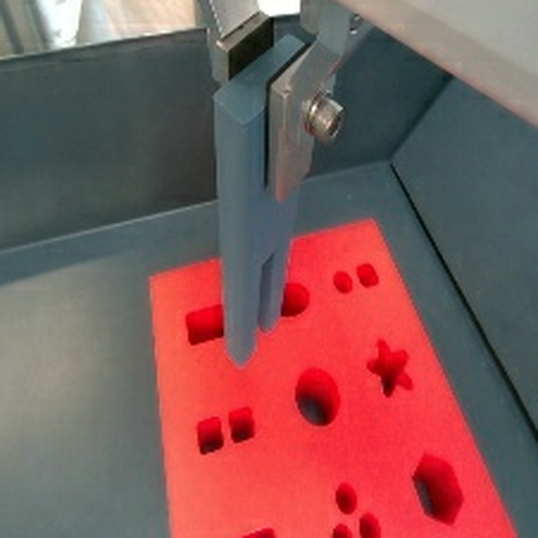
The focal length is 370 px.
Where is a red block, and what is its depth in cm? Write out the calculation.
Location: (343, 420)
Endpoints: (159, 404), (446, 378)
Span in the image = √((446 − 159)² + (404 − 378)²) = 288 px
Actual span ≈ 23.0 cm
Depth = focal length × actual span / span in the image = 370 × 23.0 / 288 = 29.5 cm
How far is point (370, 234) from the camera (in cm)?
36.9
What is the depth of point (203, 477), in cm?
26.1
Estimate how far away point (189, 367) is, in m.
0.299
